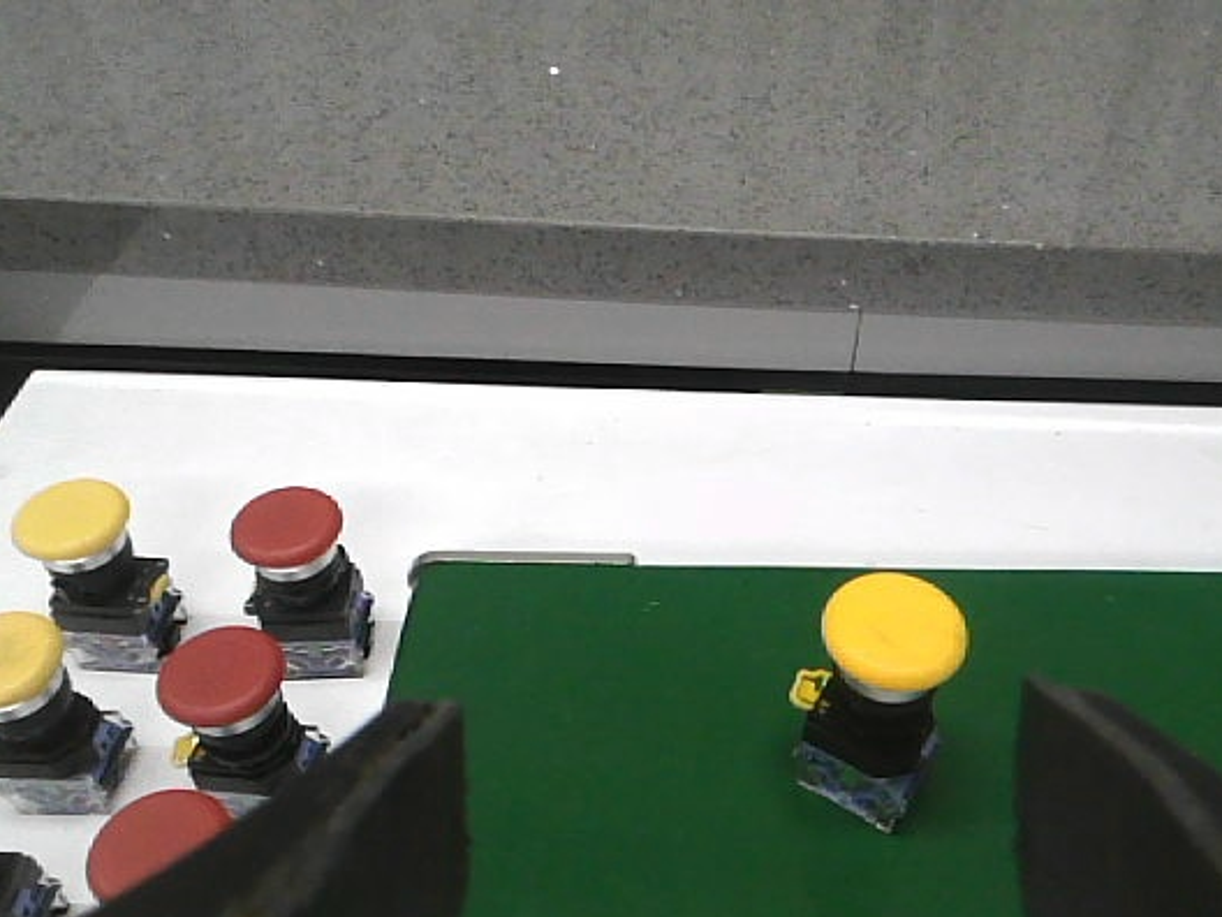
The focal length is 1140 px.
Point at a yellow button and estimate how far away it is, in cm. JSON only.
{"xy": [896, 635], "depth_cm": 30.1}
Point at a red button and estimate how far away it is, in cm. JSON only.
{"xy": [160, 827], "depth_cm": 32.6}
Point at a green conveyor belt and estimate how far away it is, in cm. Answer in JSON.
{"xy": [649, 844], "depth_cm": 33.4}
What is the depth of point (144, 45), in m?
0.619
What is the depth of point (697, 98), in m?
0.611
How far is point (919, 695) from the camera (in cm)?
31.0
